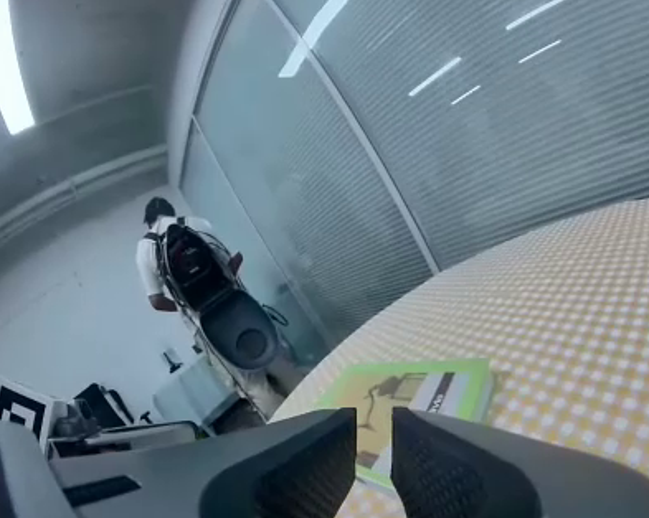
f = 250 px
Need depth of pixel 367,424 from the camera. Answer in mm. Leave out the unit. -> 238
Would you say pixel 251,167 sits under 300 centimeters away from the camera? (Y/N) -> Y
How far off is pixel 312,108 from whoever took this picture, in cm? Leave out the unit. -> 98.7
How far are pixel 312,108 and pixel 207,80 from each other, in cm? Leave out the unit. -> 99.3
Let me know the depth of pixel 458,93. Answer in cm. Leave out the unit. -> 59.8
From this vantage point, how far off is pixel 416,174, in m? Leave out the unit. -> 0.802
